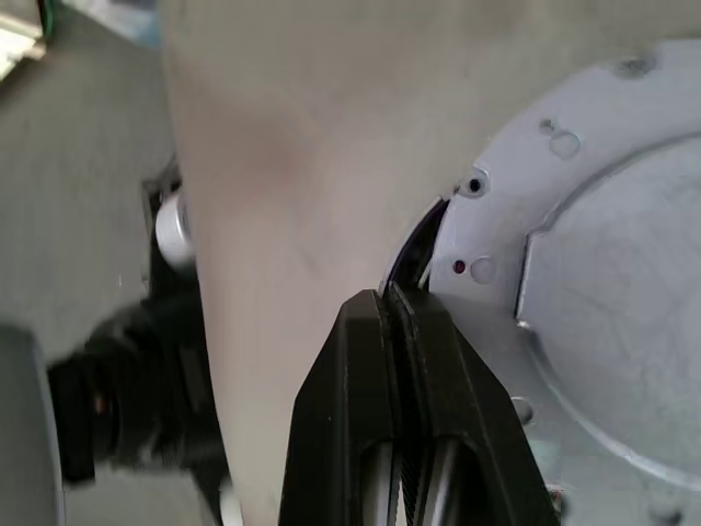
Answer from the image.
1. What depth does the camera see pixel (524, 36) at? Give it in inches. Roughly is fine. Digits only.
5
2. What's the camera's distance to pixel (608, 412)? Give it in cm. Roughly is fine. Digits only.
8
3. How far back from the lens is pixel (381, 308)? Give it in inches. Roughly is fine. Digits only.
4
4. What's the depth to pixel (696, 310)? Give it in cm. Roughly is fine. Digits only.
8
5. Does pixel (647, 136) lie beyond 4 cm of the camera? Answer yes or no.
Yes
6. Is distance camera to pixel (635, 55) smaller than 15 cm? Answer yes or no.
Yes
